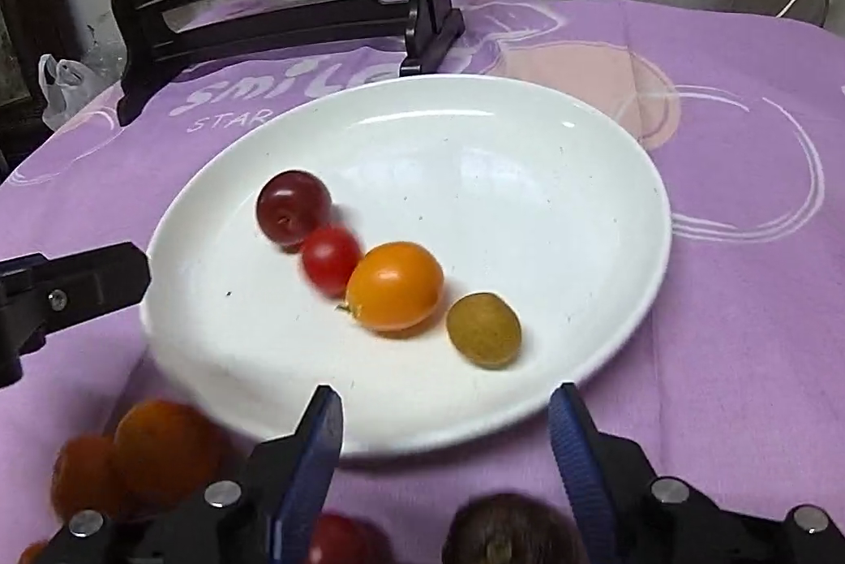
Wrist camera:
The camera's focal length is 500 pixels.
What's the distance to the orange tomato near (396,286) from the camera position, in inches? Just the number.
7.3
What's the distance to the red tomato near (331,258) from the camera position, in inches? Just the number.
8.3
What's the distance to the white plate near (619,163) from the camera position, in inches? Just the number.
9.4
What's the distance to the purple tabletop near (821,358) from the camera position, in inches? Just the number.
6.5
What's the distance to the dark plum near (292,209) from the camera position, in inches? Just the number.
9.0
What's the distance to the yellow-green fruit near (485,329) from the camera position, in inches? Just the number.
6.9
